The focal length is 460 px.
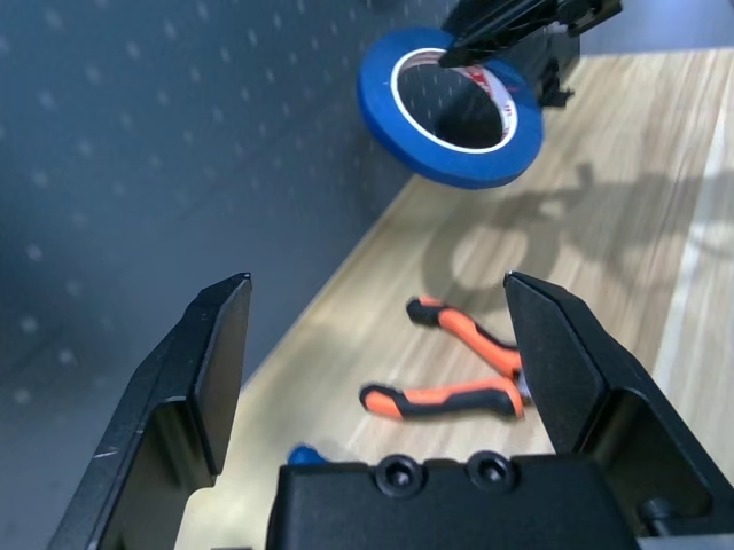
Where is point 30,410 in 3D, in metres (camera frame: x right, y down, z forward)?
(-0.153, 0.062, 0.203)

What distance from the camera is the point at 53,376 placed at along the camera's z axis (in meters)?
0.21

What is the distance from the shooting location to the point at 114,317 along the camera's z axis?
224 millimetres

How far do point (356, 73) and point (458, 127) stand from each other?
6.47 inches

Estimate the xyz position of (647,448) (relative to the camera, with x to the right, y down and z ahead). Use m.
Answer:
(0.048, 0.030, 0.076)

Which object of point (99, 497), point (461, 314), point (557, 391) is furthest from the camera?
point (461, 314)

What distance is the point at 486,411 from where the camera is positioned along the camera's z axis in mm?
246

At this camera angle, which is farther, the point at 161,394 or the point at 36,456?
the point at 36,456

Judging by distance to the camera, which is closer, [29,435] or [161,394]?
[161,394]

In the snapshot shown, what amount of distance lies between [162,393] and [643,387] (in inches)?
3.36

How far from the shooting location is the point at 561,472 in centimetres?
6.0

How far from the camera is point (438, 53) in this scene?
0.29m

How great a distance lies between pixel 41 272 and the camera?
197 millimetres

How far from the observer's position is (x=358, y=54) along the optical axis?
1.132 ft

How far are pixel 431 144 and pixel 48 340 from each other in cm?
21.0

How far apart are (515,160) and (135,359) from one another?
0.23 m

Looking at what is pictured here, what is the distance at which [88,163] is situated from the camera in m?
0.20

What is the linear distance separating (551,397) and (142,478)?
83 mm

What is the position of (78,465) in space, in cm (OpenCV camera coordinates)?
(-14.4, 9.6, 22.4)

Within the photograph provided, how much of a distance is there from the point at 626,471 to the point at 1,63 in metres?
0.25

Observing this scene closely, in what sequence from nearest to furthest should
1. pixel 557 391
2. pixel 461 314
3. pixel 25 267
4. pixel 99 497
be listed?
pixel 99 497 < pixel 557 391 < pixel 25 267 < pixel 461 314

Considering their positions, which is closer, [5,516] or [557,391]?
[557,391]

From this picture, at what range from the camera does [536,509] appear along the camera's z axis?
56 millimetres
